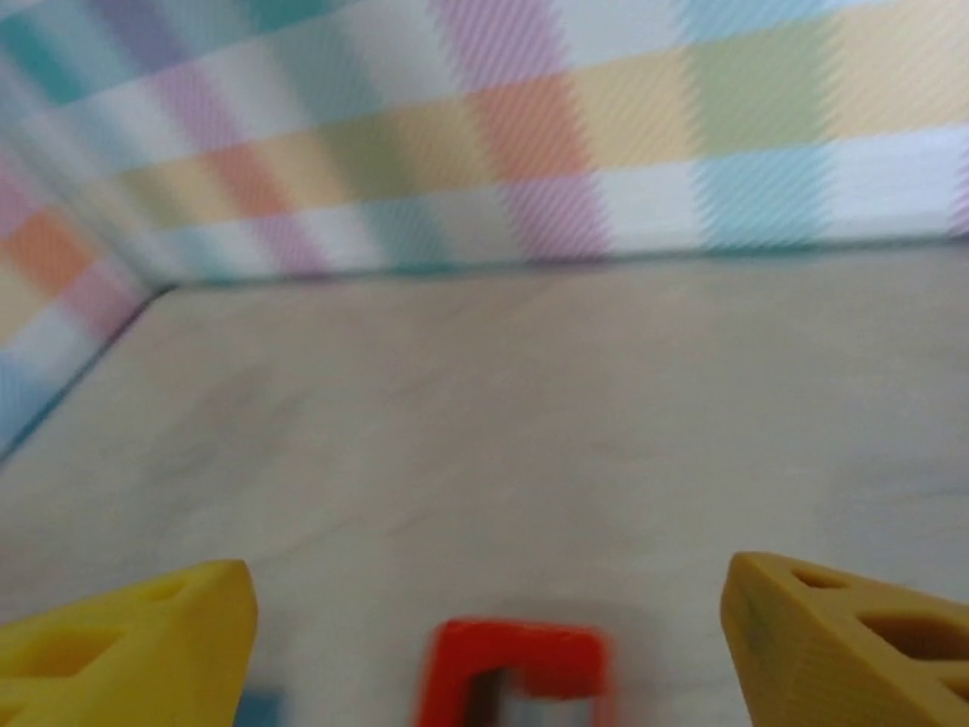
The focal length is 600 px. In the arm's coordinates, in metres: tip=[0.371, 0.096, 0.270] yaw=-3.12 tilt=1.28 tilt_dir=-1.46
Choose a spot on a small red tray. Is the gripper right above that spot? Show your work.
Small red tray: at (563, 662)
Going straight down, the gripper lands: below the image
Error right in the image ≈ -0.027 m
Error up in the image ≈ 0.068 m
Image right, in the arm's axes = (cos(yaw), sin(yaw)) = (cos(-3.12), sin(-3.12)) = (-1.000, -0.022)
Image up, in the arm's axes = (-sin(yaw), cos(yaw)) = (0.022, -1.000)
Move = error right · image right + error up · image up = -0.027 · (-1.000, -0.022) + 0.068 · (0.022, -1.000) = (0.028, -0.067) m
Goal = tip + move = (0.371, 0.096) + (0.028, -0.067) = (0.399, 0.029) m
Length of the move = √(0.028² + (-0.067)²) = 0.073 m
Lined up (within 0.02 m)? 0.073 ≥ 0.02, so no
